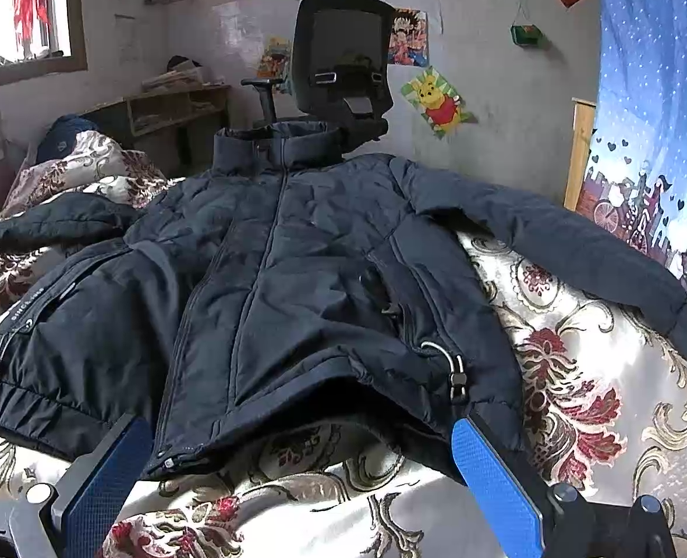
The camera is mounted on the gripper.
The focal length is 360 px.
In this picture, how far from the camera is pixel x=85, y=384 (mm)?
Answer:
Depth: 217 mm.
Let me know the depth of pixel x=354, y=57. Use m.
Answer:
Close to 1.18 m.
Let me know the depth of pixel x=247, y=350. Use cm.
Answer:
27 cm from the camera.
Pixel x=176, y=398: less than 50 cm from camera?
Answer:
Yes.
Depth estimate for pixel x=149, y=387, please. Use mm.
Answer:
Estimated at 243 mm.
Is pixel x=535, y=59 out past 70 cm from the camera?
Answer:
Yes.
